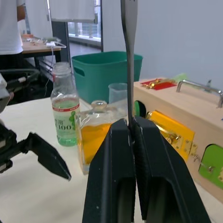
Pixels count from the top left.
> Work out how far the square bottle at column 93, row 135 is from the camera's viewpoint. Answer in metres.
0.336 m
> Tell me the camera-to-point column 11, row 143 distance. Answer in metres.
0.199 m
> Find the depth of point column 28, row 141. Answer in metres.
0.220 m
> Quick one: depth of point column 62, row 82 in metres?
0.389 m
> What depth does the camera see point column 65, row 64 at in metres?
0.387 m
